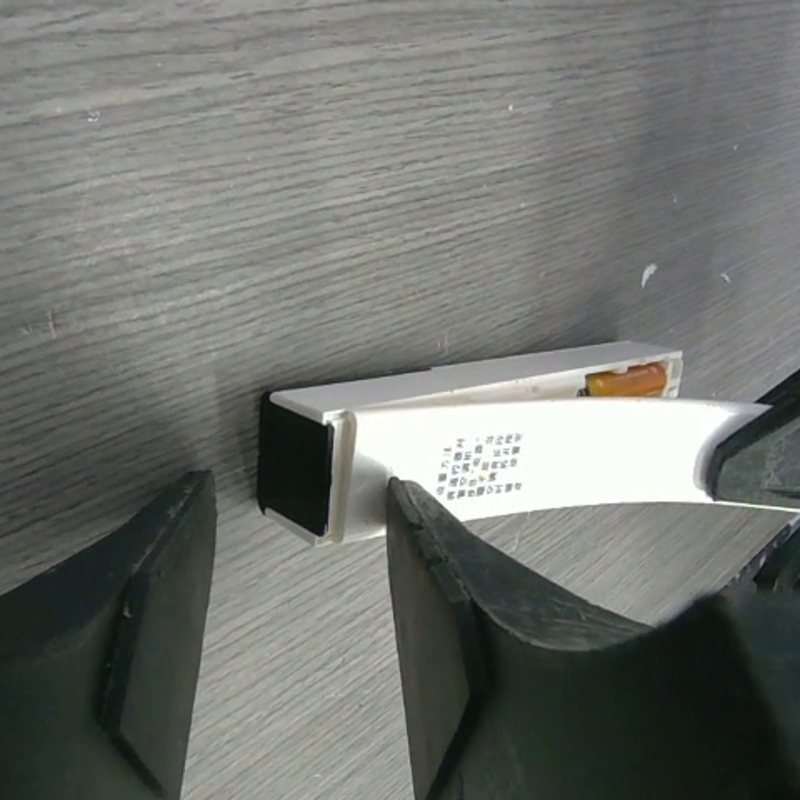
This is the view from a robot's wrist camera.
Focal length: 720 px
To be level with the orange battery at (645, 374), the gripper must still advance 61mm.
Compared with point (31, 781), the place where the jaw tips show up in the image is higher.
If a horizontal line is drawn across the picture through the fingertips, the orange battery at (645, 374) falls above it.
